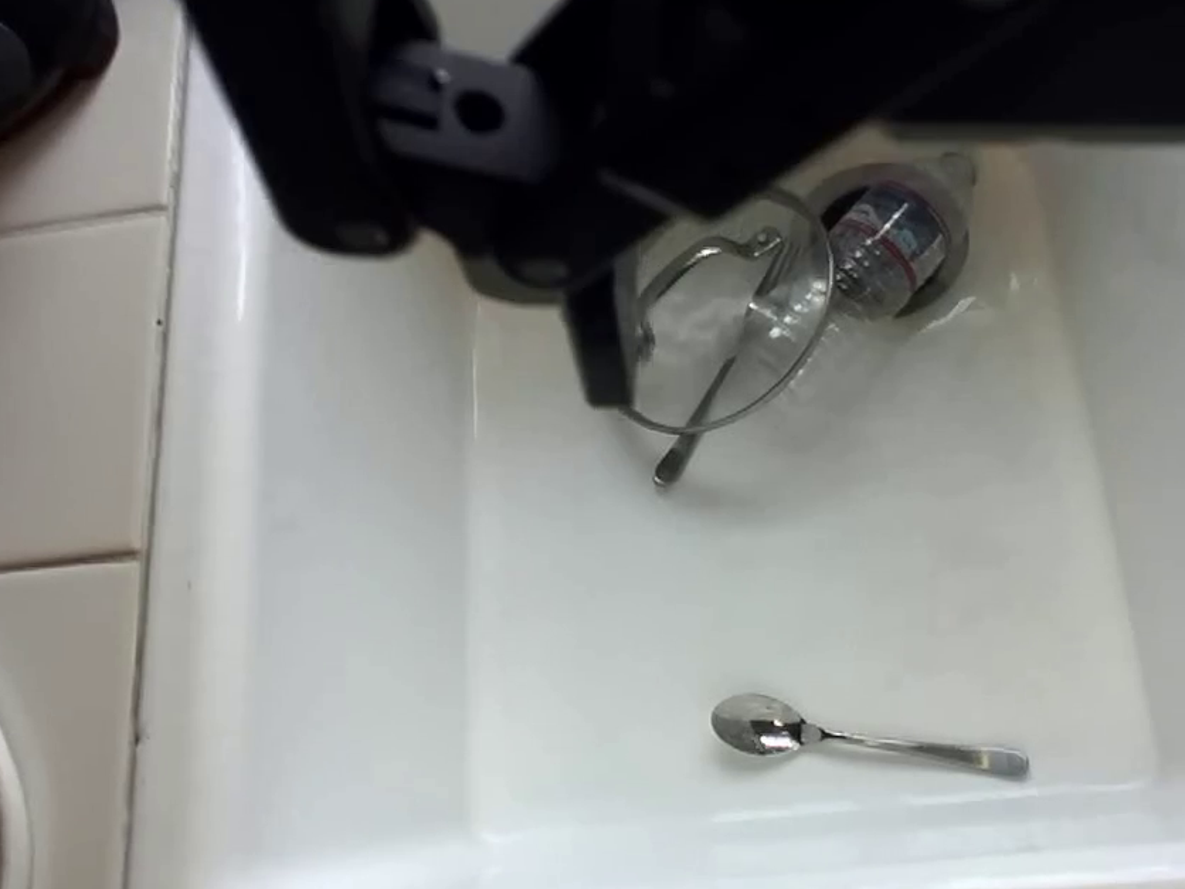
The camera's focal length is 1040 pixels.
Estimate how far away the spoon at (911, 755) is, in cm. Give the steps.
True size ≈ 9.4 cm
Edge pixels: (712, 716), (1025, 778)
Size in pixels = √((1025 − 712)² + (778 − 716)²) = 319 px
Distance = focal length × true size / size in pixels = 1040 × 9.4 / 319 = 30.6 cm
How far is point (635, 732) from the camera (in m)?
0.326
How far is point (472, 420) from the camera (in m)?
0.365
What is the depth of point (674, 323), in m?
0.355
